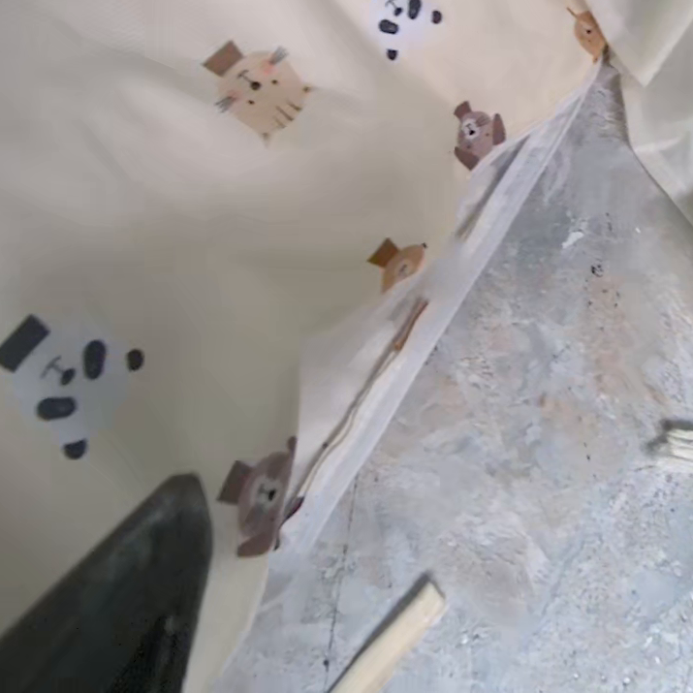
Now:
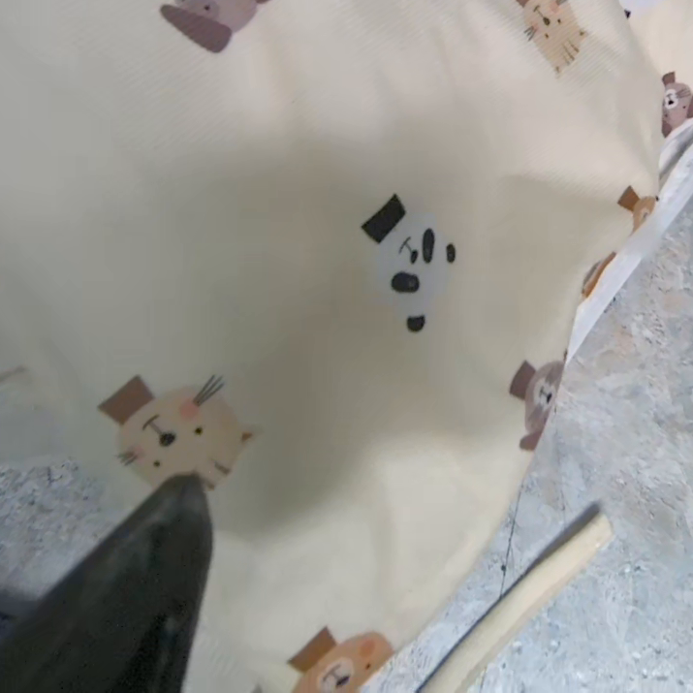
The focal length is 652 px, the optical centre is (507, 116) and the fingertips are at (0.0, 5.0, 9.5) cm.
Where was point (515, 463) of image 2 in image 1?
[238, 574]
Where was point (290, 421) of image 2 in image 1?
out of view
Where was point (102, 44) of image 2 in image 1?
out of view
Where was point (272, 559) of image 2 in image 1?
out of view
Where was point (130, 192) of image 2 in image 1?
out of view
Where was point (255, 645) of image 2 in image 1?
out of view
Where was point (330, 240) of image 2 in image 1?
out of view
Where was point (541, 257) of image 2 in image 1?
[254, 342]
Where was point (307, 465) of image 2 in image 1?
out of view
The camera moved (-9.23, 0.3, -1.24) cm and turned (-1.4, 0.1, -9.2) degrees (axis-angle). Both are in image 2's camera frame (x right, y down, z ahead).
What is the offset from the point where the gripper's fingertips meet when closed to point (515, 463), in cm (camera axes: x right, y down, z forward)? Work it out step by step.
In image 1: (238, 574)
Lens distortion: small
With the camera's turn undone = (238, 574) rotated by (1.4, -0.1, 9.2) degrees = (173, 503)
Parallax in x = 173 - 515 = -342 px
Pixels from centre = 173 - 507 = -334 px
Depth = (focal length · move right - pixels from centre · move ahead) / parallax = (652 · (-9.23) - (-334) · (-1.24)) / (-342) = (-6017.96 - 414.16) / (-342) = -6432.12 / (-342) = 18.8 cm
Right of the camera ≈ 0.2 cm
Down from the camera ≈ 9.4 cm
Offset = (right, down, depth) - fingertips = (0.2, 9.4, 18.8) - (0.0, 5.0, 9.5) = (0.2, 4.4, 9.3) cm
Between the fingers? no
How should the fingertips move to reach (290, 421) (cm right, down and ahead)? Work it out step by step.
In image 1: out of view, so can't triangulate
Depth by eye ≈ 15.6 cm
Right of the camera ≈ -5.2 cm
Down from the camera ≈ 6.8 cm
Offset = (right, down, depth) - fingertips = (-5.2, 6.8, 15.6) - (0.0, 5.0, 9.5) = (-5.2, 1.8, 6.1) cm
Between the fingers? no
